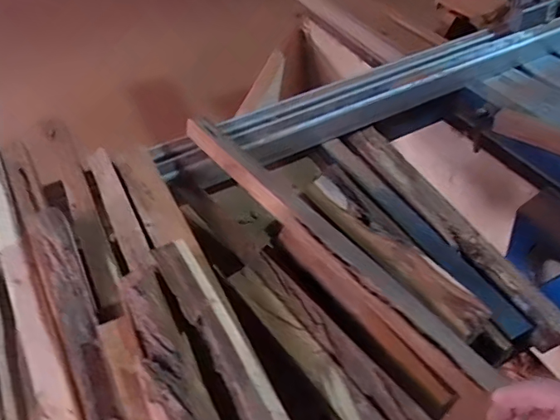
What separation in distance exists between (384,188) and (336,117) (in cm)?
18.5

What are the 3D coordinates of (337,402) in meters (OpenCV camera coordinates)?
(0.065, 0.218, 0.542)

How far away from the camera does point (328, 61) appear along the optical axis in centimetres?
183.7

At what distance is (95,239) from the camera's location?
2.365ft

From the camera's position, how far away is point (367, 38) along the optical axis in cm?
147.4

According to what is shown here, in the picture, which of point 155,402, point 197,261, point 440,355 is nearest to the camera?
point 155,402

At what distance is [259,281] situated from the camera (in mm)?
674

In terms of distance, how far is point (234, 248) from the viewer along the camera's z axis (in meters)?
0.739

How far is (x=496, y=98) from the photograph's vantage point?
0.984 m

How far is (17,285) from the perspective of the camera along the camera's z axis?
28.23 inches

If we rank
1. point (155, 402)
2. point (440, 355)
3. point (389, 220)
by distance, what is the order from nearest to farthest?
point (155, 402) < point (440, 355) < point (389, 220)

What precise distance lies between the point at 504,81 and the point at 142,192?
78.9cm

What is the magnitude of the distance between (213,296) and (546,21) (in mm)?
973

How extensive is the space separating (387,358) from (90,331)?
1.214ft

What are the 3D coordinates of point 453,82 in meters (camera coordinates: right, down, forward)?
(0.371, -0.273, 1.010)

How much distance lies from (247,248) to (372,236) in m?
0.187

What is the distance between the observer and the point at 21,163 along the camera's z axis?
88.0cm

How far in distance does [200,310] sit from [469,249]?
41.9 centimetres

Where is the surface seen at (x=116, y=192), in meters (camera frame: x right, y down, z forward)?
(-0.259, -0.027, 0.793)

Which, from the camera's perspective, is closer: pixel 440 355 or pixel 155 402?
pixel 155 402

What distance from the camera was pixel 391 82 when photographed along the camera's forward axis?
0.999 metres

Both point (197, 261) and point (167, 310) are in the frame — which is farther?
point (197, 261)

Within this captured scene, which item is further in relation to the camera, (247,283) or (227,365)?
(247,283)
